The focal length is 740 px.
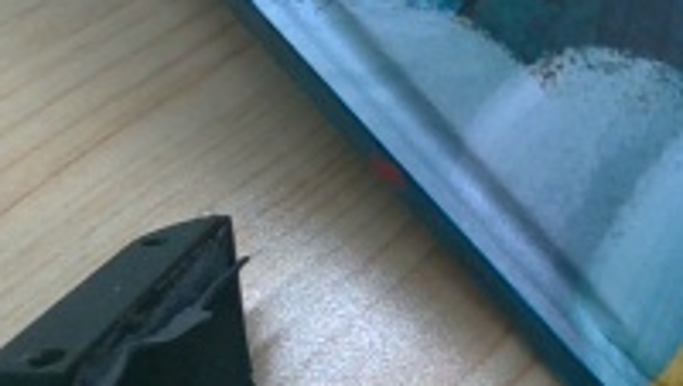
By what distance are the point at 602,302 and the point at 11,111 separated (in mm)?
94

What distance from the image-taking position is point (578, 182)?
0.325ft

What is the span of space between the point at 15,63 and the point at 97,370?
8.0cm

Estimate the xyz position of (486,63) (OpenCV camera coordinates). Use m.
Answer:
(0.020, -0.018, 0.103)

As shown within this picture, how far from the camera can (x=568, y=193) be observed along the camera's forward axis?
0.099 metres

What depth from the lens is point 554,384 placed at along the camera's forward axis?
0.098 m

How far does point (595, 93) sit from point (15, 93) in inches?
3.53

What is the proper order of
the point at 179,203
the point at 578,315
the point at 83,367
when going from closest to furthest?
the point at 83,367 → the point at 578,315 → the point at 179,203

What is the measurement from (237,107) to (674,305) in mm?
75

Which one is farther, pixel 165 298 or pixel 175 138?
pixel 175 138

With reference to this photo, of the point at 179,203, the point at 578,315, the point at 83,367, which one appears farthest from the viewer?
the point at 179,203

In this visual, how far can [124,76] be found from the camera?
13.0 centimetres

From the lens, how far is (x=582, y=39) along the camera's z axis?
9.9cm

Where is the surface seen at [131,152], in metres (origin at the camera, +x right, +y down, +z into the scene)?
(-0.031, -0.006, 0.122)

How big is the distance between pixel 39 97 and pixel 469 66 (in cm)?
6.9

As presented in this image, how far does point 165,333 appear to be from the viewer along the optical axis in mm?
76

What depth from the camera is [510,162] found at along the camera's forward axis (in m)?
0.102

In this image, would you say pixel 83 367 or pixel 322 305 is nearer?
pixel 83 367

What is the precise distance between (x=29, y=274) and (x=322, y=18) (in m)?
0.054

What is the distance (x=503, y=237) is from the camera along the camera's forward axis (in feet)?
0.331

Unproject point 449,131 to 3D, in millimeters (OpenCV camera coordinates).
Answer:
(15, -9, 104)

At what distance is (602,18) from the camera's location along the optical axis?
3.87 inches

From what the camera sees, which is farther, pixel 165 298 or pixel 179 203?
pixel 179 203
